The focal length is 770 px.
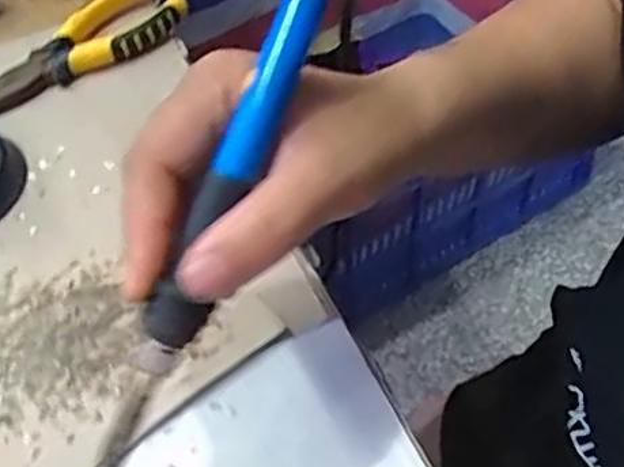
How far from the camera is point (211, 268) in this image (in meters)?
0.222

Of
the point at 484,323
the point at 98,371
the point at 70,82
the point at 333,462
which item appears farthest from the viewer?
the point at 484,323

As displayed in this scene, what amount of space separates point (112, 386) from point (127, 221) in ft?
0.413

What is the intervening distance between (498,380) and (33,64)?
0.340 m

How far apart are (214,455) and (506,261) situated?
968 mm

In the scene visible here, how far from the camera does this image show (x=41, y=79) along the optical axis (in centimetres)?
45.0

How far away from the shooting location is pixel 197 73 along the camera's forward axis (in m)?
0.243

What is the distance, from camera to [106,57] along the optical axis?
0.460 m

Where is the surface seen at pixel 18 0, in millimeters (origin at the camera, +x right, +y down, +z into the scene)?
(-198, -157, 514)

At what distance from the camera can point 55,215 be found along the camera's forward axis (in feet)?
1.303

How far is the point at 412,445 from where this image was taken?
12.02 inches

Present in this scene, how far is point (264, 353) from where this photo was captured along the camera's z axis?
1.097 ft

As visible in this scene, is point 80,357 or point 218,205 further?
point 80,357

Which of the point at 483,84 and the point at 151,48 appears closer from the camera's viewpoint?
the point at 483,84

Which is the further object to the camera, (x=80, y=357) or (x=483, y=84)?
(x=80, y=357)

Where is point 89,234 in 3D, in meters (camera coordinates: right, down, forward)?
(-0.112, 0.000, 0.386)

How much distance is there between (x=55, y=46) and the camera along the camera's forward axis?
0.453 metres

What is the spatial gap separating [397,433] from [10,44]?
351 mm

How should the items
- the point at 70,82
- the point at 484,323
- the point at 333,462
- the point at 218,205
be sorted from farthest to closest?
1. the point at 484,323
2. the point at 70,82
3. the point at 333,462
4. the point at 218,205

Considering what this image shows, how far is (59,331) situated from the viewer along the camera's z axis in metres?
0.351

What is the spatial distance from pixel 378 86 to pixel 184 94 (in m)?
0.072

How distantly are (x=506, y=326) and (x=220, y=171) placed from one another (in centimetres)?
99.3

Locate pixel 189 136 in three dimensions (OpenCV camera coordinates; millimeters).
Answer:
(-37, -30, 234)
